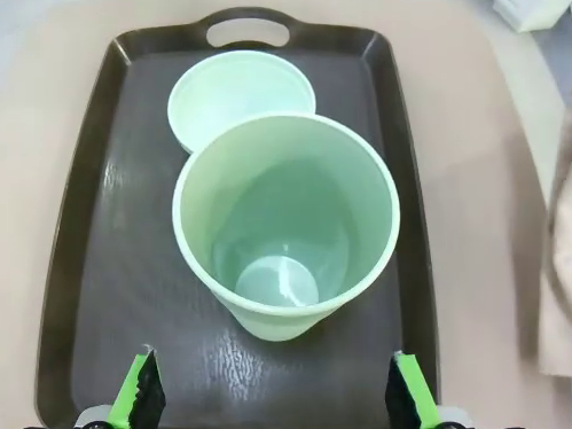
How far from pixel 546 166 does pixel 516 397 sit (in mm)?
1502

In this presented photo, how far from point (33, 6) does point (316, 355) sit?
2369 millimetres

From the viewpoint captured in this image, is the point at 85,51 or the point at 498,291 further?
the point at 85,51

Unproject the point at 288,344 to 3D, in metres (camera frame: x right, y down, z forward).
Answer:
(0.002, 0.091, 0.282)

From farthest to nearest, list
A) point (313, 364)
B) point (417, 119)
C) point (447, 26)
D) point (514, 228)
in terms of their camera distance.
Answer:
point (447, 26), point (417, 119), point (514, 228), point (313, 364)

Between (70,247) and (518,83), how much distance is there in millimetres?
1926

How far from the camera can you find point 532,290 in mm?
310

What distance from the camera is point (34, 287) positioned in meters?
0.298

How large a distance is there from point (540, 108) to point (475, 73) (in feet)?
5.018

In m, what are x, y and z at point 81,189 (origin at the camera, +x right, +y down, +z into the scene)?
(-0.170, -0.023, 0.320)

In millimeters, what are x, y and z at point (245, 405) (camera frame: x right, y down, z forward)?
(-27, 131, 264)

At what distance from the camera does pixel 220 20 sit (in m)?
0.419

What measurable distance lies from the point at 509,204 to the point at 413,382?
0.292 m

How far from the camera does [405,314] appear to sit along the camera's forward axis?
0.949 ft

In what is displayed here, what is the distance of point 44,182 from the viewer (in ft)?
1.111

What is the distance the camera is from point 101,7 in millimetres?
443

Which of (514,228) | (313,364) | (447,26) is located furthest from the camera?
(447,26)

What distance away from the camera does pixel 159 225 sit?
12.47 inches

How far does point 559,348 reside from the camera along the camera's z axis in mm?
249

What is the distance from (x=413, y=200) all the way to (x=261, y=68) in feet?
0.531

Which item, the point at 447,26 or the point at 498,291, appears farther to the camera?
the point at 447,26

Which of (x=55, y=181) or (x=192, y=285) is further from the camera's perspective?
(x=55, y=181)

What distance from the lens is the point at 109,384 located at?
26.5 cm
